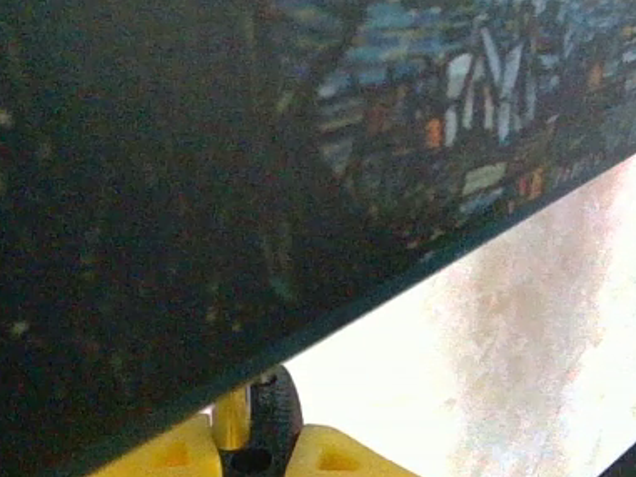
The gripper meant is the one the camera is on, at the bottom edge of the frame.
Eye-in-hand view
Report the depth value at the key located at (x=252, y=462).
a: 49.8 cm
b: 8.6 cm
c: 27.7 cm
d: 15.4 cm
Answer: b
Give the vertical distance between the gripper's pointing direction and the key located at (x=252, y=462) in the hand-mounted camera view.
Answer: 0.7 cm up
